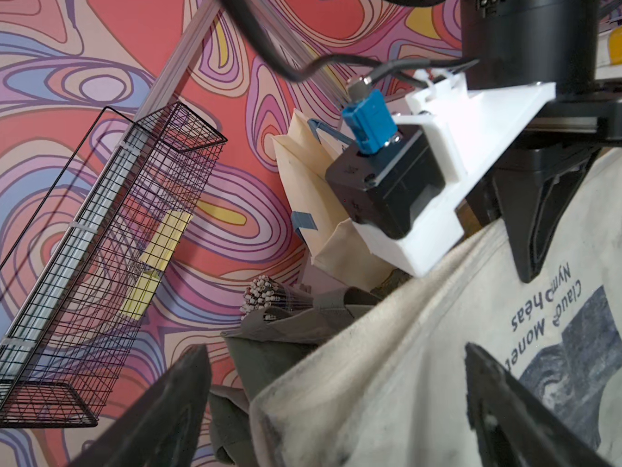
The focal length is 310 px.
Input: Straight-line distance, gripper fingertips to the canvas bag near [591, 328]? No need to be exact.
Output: 204 mm
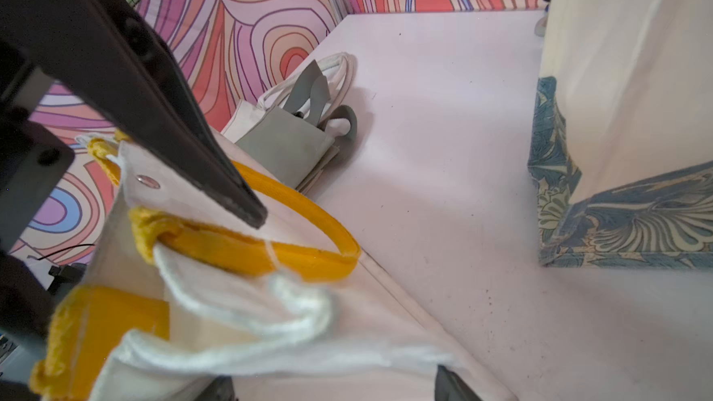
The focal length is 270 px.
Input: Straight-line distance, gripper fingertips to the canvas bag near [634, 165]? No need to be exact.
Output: 183 mm
